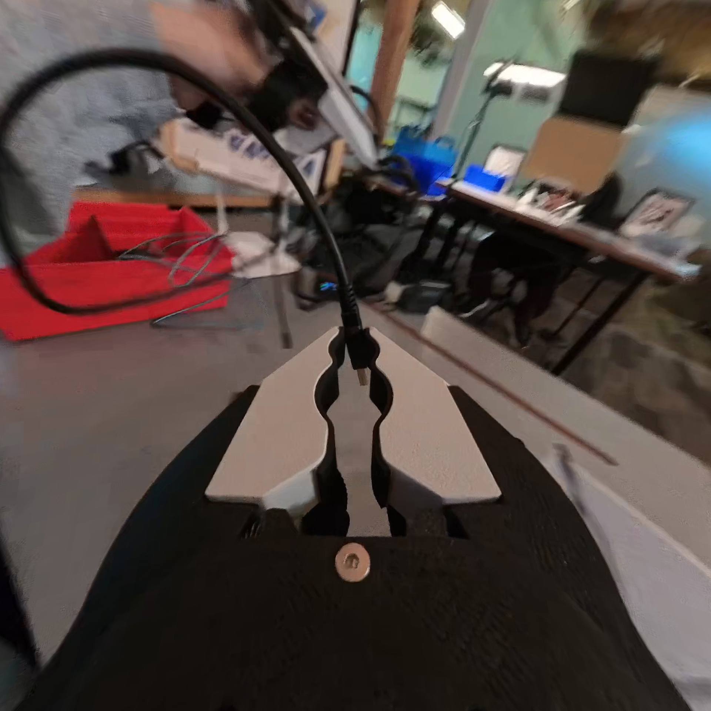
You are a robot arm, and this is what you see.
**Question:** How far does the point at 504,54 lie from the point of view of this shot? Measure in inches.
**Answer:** approximately 118.9 in

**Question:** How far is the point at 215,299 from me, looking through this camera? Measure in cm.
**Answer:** approximately 48.4 cm

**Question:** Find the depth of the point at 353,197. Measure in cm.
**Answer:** approximately 258.9 cm

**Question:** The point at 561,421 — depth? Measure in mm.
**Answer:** approximately 518 mm

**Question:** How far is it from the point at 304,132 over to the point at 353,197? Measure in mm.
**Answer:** approximately 2632 mm

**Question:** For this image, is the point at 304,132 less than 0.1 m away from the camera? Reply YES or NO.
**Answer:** NO

